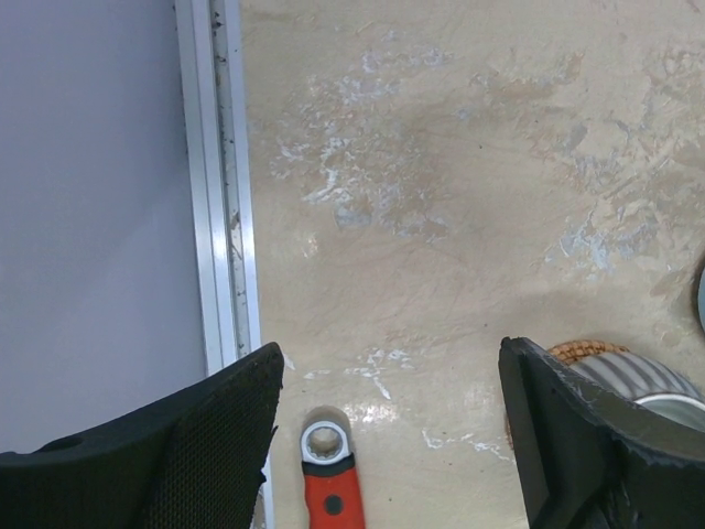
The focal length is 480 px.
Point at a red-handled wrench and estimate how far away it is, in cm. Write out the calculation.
Position in the image: (329, 473)
Opposite edges: (303, 472), (355, 467)
Apparent size = sqrt((355 - 303)**2 + (472 - 467)**2) = 52 px
Actual size ~ 3.3 cm
Depth = focal length * actual size / apparent size = 480 * 3.3 / 52 = 30.5 cm
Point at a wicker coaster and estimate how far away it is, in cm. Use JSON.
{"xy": [573, 349], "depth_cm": 31.7}
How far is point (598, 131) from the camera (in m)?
0.304
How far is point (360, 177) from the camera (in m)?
0.292
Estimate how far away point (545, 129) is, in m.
0.300
